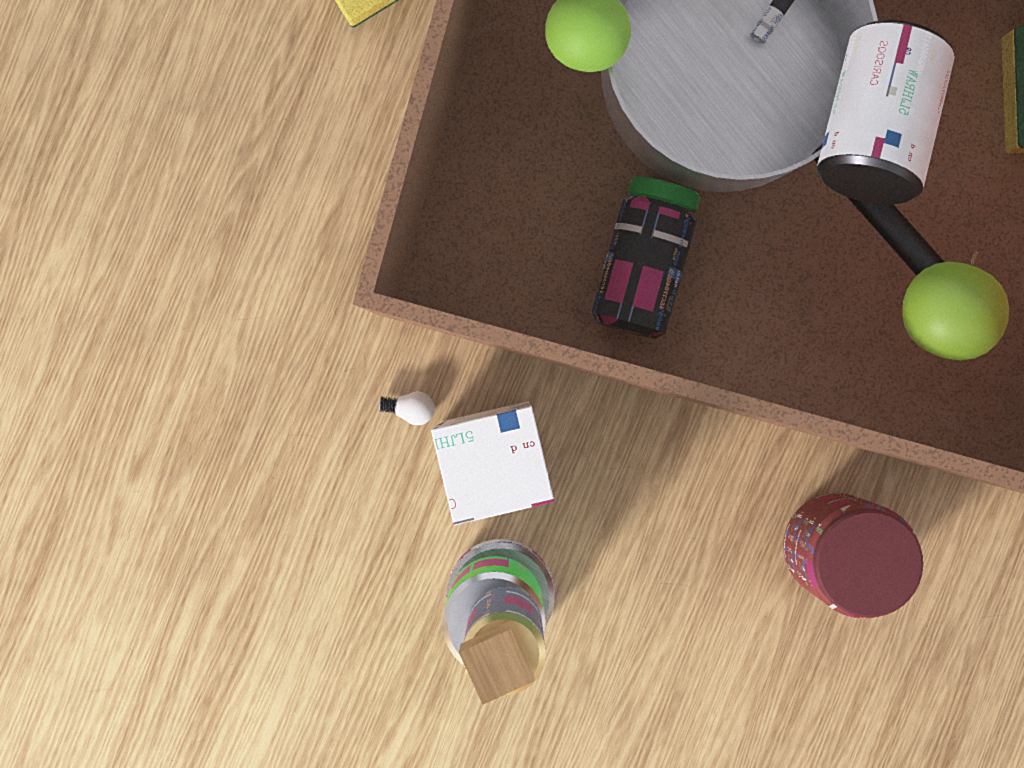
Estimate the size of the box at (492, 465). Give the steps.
True size ≈ 7.1 cm
Opposite edges: (480, 412), (503, 512)
Size in the image = √((503 - 480)² + (512 - 412)²) = 103 px
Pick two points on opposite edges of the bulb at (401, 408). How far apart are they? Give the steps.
True size ≈ 4.4 cm
Opposite edges: (379, 408), (434, 408)
Size in the image = 434 - 379 = 55 px
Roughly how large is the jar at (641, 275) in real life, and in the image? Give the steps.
True size ≈ 11.8 cm
Opposite edges: (626, 331), (667, 182)
Size in the image = √((667 - 626)² + (331 - 182)²) = 155 px
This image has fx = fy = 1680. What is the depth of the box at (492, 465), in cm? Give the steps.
Distance = focal length × true size / size in the image = 1680 × 7.1 / 103 = 115.8 cm
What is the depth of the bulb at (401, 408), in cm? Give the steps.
Distance = focal length × true size / size in the image = 1680 × 4.4 / 55 = 134.4 cm
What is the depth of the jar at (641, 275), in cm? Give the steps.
Distance = focal length × true size / size in the image = 1680 × 11.8 / 155 = 127.9 cm
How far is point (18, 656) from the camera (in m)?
1.348
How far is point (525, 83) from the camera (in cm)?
134.2
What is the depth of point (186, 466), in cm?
134.7
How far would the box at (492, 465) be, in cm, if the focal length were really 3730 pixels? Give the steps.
Distance = focal length × true size / size in the image = 3730 × 7.1 / 103 = 257.1 cm
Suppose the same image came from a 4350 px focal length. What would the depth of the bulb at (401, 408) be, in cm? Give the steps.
Distance = focal length × true size / size in the image = 4350 × 4.4 / 55 = 348.0 cm
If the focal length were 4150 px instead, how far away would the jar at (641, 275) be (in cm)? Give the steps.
Distance = focal length × true size / size in the image = 4150 × 11.8 / 155 = 315.9 cm
